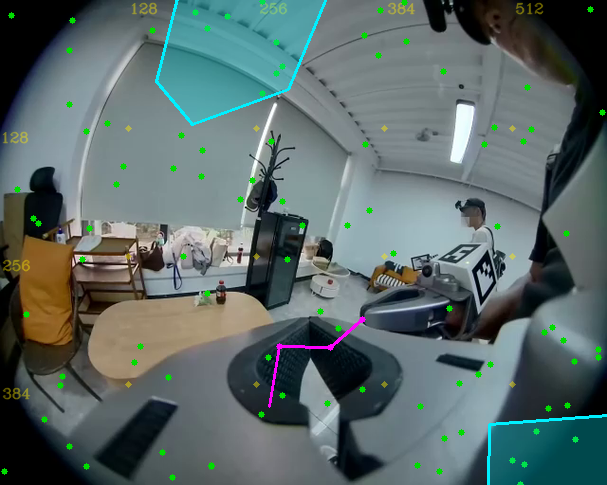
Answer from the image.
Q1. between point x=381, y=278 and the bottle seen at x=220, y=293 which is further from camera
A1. point x=381, y=278

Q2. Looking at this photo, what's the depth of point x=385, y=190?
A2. 2.96 metres

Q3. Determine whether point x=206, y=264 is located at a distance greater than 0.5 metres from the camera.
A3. yep

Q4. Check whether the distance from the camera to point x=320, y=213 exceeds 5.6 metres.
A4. nope

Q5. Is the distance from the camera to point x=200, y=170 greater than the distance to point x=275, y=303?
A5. nope

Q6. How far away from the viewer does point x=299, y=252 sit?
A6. 1.56 metres

